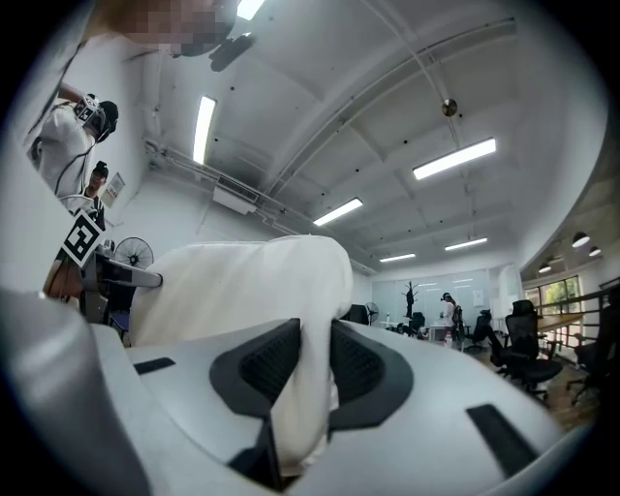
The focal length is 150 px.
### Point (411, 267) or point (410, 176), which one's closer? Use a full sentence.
The nearer to the camera, of point (410, 176) and point (411, 267), is point (410, 176).

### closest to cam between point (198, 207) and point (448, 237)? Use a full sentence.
The nearer to the camera, of point (198, 207) and point (448, 237), is point (198, 207).

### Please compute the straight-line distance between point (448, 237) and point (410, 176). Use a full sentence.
The distance separating point (448, 237) and point (410, 176) is roughly 2.90 m.

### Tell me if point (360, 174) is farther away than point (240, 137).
Yes

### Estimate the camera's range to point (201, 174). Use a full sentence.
The camera depth at point (201, 174) is 2.41 m.

